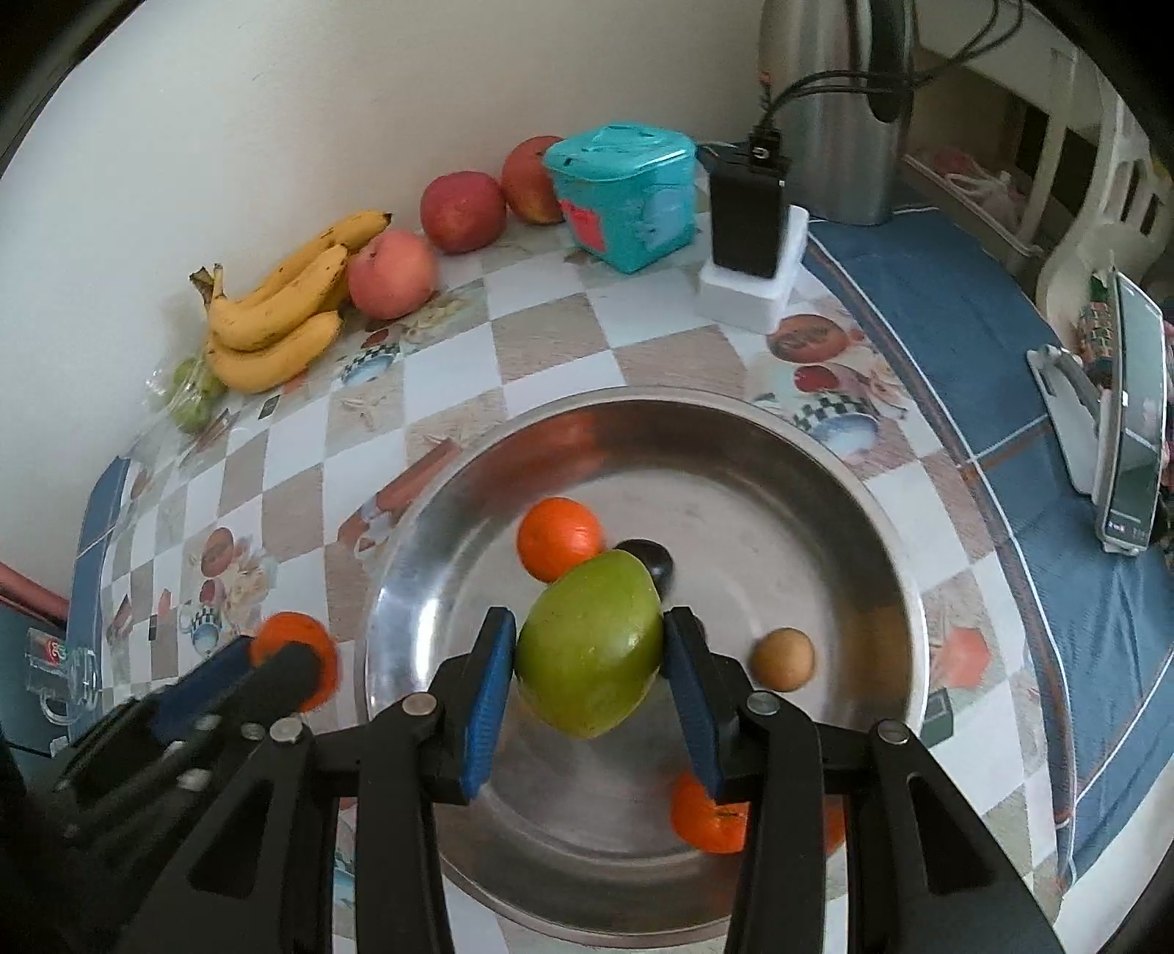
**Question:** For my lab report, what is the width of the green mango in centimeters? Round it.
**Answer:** 4 cm

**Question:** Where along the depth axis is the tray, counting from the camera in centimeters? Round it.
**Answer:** 16 cm

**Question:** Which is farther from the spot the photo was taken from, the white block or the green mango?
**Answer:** the white block

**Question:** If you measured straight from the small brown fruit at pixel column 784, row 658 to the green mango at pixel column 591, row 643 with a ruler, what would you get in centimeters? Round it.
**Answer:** 9 cm

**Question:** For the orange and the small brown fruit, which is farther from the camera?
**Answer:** the small brown fruit

